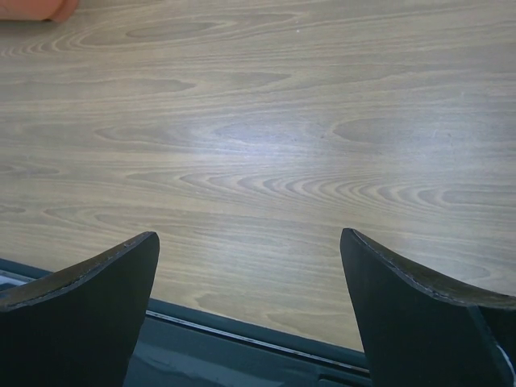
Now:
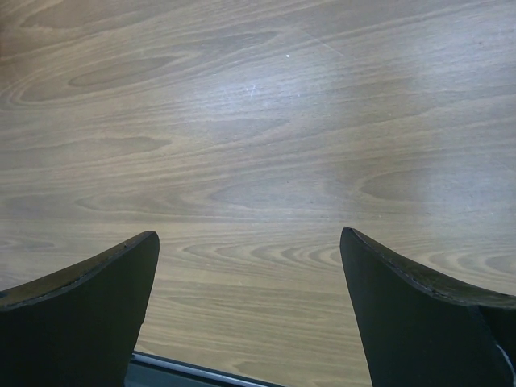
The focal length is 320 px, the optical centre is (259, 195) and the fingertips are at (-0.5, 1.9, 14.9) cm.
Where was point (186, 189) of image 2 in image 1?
[196, 124]
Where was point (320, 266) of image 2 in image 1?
[293, 195]
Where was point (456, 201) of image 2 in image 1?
[400, 144]
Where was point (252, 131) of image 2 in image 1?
[261, 82]
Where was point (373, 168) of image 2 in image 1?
[345, 116]
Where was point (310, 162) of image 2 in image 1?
[299, 108]
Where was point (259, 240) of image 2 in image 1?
[246, 171]
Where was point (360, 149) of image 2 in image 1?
[337, 101]
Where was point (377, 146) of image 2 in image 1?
[349, 99]
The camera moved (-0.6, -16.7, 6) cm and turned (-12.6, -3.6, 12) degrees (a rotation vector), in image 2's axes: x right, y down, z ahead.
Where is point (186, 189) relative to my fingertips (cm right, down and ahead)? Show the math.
In image 1: (196, 124)
Lens distortion: small
Without the rotation = (196, 124) rotated by (12.6, 3.6, -12) degrees = (191, 61)
Shift in y = 61 - 189 = -128 px
Pixels from centre = 61 - 195 = -134 px
Depth = (focal length * move down - pixels from centre * move ahead) / shift = (320 * (-16.7) - (-134) * 6) / (-128) = (-5344 - (-804)) / (-128) = -4540 / (-128) = 35.5 cm
Right of the camera = (x - centre x) * depth / focal length = (186 - 259) * 35.5 / 320 = -8.1 cm
Down from the camera = (y - centre y) * depth / focal length = (189 - 195) * 35.5 / 320 = -0.7 cm
From the fingertips = (right, down, depth) - fingertips = (-8.1, -0.7, 35.5) - (-0.5, 1.9, 14.9) = (-7.6, -2.6, 20.6) cm
Between the fingers? no
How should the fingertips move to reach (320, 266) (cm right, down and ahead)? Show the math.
In image 1: (293, 195)
Lens distortion: small
Without the rotation = (293, 195) rotated by (12.6, 3.6, -12) degrees = (306, 114)
Shift in y = 114 - 266 = -152 px
Pixels from centre = 114 - 195 = -81 px
Depth = (focal length * move down - pixels from centre * move ahead) / shift = (320 * (-16.7) - (-81) * 6) / (-152) = (-5344 - (-486)) / (-152) = -4858 / (-152) = 32.0 cm
Right of the camera = (x - centre x) * depth / focal length = (320 - 259) * 32.0 / 320 = 6.1 cm
Down from the camera = (y - centre y) * depth / focal length = (266 - 195) * 32.0 / 320 = 7.1 cm
From the fingertips = (right, down, depth) - fingertips = (6.1, 7.1, 32.0) - (-0.5, 1.9, 14.9) = (6.6, 5.2, 17.1) cm
Between the fingers? no
